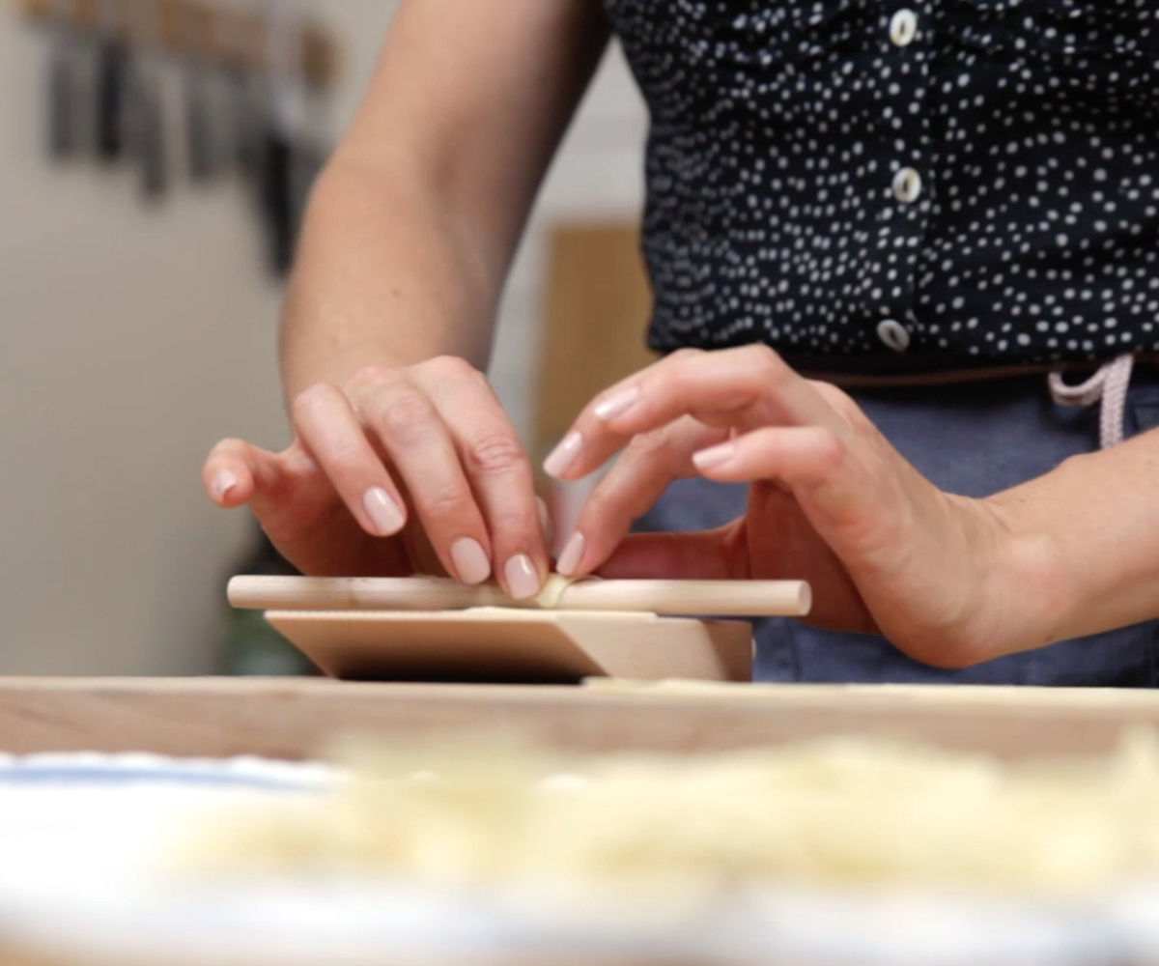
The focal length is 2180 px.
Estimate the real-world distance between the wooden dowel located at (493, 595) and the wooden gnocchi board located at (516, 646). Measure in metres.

0.068 m.

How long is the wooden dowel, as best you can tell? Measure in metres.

0.200 m.

